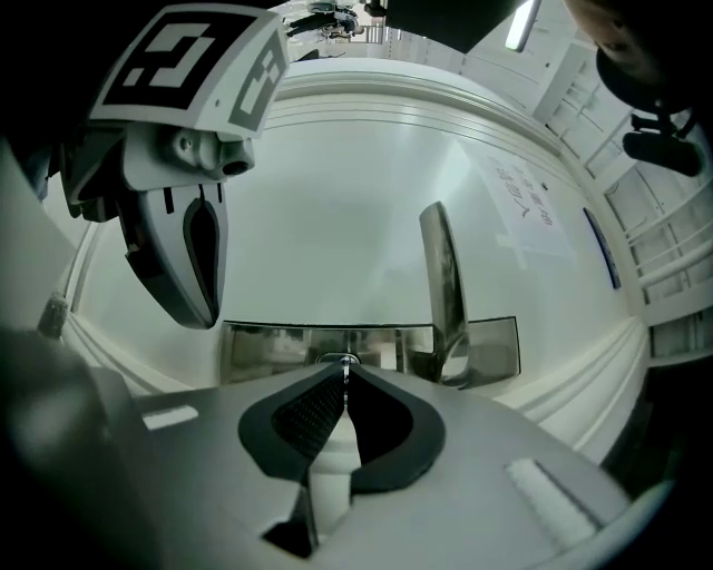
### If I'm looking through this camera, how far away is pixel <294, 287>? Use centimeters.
16.8cm

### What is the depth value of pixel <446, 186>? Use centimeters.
22.6cm

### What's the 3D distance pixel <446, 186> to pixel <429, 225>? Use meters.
0.174m

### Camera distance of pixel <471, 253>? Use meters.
0.187m

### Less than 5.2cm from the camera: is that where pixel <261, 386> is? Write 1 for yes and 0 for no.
0

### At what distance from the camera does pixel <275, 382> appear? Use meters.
0.078m

